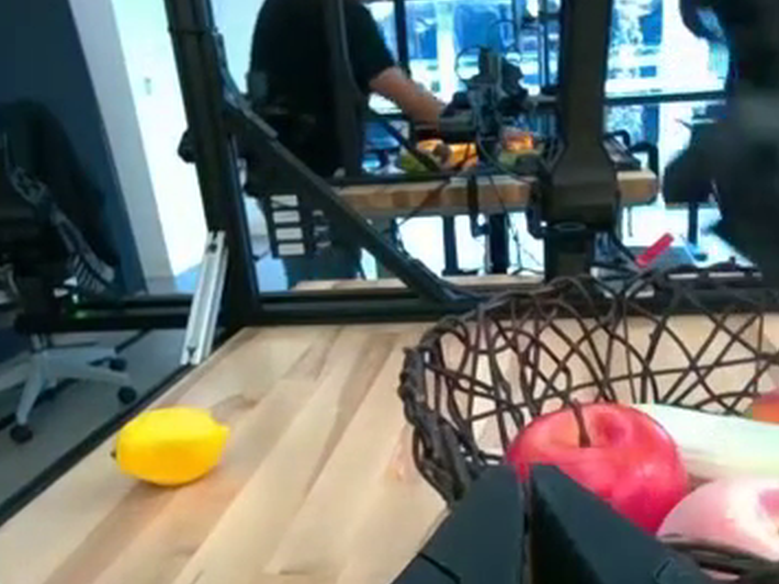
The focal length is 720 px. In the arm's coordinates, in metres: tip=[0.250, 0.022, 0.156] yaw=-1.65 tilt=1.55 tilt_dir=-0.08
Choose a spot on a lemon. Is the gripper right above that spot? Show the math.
Lemon: at (172, 440)
Spot straight below the gripper: below the picture
Error right in the picture ≈ -0.211 m
Error up in the picture ≈ 0.322 m
Picture right, in the arm's axes = (cos(yaw), sin(yaw)) = (cos(-1.65), sin(-1.65)) = (-0.079, -0.997)
Picture up, in the arm's axes = (-sin(yaw), cos(yaw)) = (0.997, -0.079)
Move = error right × picture right + error up × picture up = -0.211 × (-0.079, -0.997) + 0.322 × (0.997, -0.079) = (0.338, 0.185) m
Goal = tip + move = (0.250, 0.022) + (0.338, 0.185) = (0.588, 0.207) m
Length of the move = √(0.338² + 0.185²) = 0.385 m
Lined up (within 0.02 m)? 0.385 ≥ 0.02, so no
